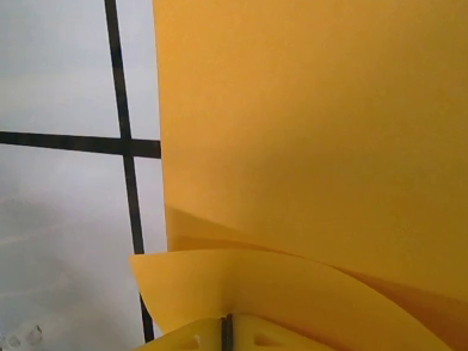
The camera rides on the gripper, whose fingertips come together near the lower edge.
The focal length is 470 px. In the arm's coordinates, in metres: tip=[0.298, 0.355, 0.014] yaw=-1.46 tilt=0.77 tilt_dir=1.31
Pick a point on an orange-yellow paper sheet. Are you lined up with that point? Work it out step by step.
Orange-yellow paper sheet: at (379, 45)
Where the gripper would land, going straight down: (237, 338)
Error right in the image ≈ 0.028 m
Error up in the image ≈ 0.055 m
Image right, in the arm's axes = (cos(yaw), sin(yaw)) = (cos(-1.46), sin(-1.46)) = (0.111, -0.994)
Image up, in the arm's axes = (-sin(yaw), cos(yaw)) = (0.994, 0.111)
Move = error right × image right + error up × image up = 0.028 × (0.111, -0.994) + 0.055 × (0.994, 0.111) = (0.058, -0.022) m
Target = tip + move = (0.298, 0.355) + (0.058, -0.022) = (0.356, 0.333) m
Length of the move = √(0.058² + (-0.022)²) = 0.062 m
Lined up (within 0.02 m)? 0.062 ≥ 0.02, so no
